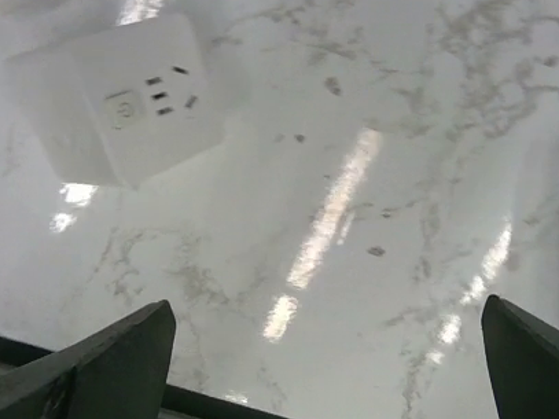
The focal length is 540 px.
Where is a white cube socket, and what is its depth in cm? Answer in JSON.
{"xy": [118, 105], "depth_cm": 21.2}
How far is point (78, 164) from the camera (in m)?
0.236
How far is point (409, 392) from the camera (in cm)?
38.9
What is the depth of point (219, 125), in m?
0.248
